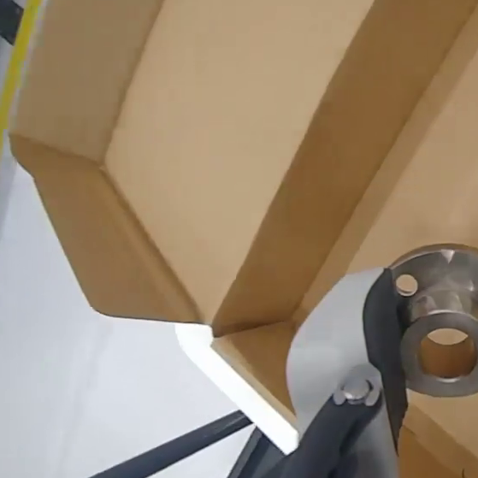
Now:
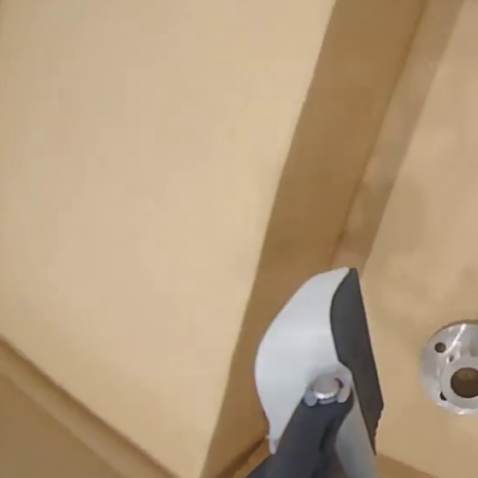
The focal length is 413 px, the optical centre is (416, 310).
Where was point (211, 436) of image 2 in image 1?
[230, 281]
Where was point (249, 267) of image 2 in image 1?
[290, 146]
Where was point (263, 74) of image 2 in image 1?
[334, 2]
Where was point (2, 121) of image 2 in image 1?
[160, 31]
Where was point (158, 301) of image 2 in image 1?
[224, 170]
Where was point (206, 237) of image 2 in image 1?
[268, 122]
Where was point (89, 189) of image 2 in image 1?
[202, 83]
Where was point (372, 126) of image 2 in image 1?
[420, 71]
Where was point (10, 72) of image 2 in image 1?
out of view
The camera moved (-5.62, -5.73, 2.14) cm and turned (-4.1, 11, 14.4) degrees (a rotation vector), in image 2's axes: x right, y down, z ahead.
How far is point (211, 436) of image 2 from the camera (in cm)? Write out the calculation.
Same point in image 1: (230, 281)
Lens distortion: small
With the camera's turn undone = (230, 281) rotated by (4.1, -11, -14.4) degrees = (118, 310)
Parallax in y = 310 − 436 = -126 px
Pixels from centre = 310 − 310 = 0 px
Depth = (focal length × move down − pixels from centre × move ahead) / parallax = (413 × (-5.73) − 0 × 2.14) / (-126) = (-2366.49 − 0) / (-126) = -2366.49 / (-126) = 18.8 cm
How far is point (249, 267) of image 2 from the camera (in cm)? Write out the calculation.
Same point in image 1: (290, 146)
Lens distortion: small
With the camera's turn undone = (290, 146) rotated by (4.1, -11, -14.4) degrees = (145, 146)
Parallax in y = 146 − 267 = -121 px
Pixels from centre = 146 − 310 = -164 px
Depth = (focal length × move down − pixels from centre × move ahead) / parallax = (413 × (-5.73) − (-164) × 2.14) / (-121) = (-2366.49 − (-350.96)) / (-121) = -2015.53 / (-121) = 16.7 cm
